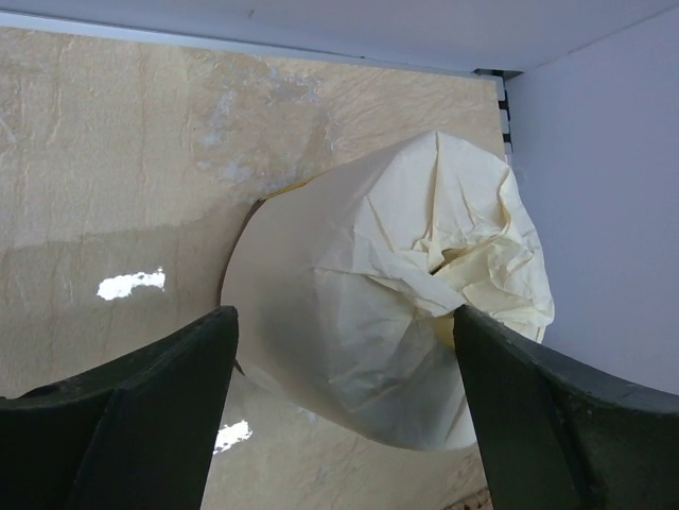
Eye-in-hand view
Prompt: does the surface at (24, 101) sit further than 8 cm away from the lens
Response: Yes.

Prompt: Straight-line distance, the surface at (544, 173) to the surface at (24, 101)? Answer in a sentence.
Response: It's about 38.0 cm.

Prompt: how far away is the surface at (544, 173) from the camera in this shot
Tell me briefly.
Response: 38.3 cm, roughly.

